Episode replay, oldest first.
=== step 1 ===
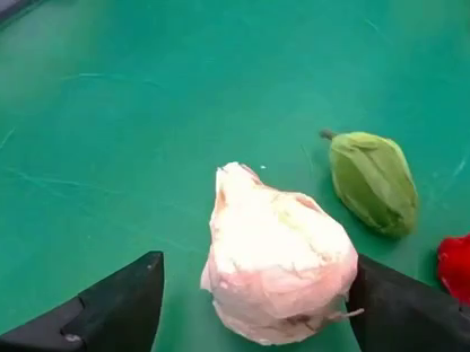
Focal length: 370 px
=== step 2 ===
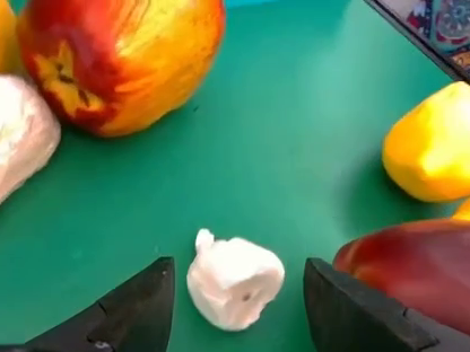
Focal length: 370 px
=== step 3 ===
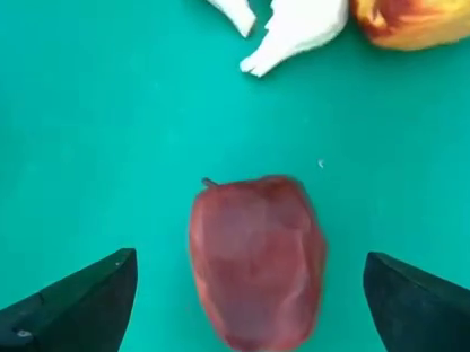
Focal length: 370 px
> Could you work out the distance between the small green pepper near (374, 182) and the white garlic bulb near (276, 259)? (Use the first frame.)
2.1 inches
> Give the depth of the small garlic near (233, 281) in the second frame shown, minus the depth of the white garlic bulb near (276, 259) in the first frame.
1.3 inches
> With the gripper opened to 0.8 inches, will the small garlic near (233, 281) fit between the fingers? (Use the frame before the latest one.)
Nope
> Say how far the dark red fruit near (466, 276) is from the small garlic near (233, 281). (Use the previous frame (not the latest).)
2.6 inches
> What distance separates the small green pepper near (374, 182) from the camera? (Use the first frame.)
4.6 inches
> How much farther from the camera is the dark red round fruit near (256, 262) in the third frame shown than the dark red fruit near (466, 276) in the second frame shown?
2.1 inches
